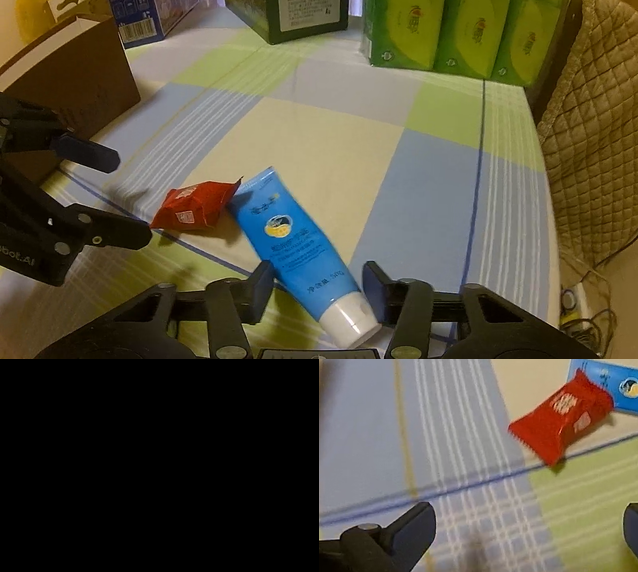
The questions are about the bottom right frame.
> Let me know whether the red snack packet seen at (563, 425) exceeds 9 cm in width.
no
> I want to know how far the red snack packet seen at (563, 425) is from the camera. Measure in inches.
9.1 in
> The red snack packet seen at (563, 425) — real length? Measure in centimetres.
6.4 cm
